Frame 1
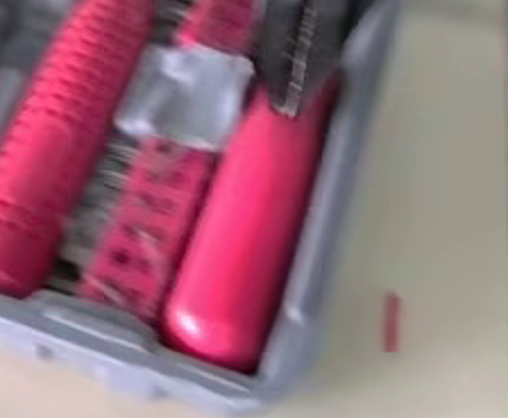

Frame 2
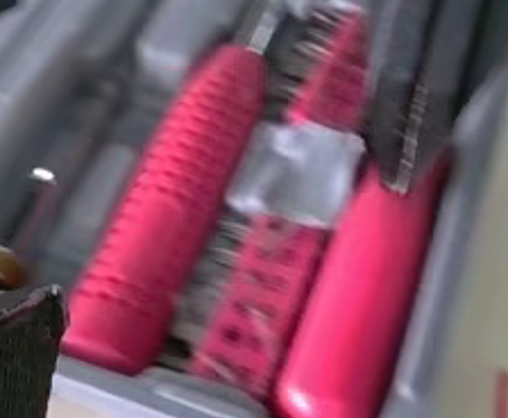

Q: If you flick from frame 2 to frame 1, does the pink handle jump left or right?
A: left
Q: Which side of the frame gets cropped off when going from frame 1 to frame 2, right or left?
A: right
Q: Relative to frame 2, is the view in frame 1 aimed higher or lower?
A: lower
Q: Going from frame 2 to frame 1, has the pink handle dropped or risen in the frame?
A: risen
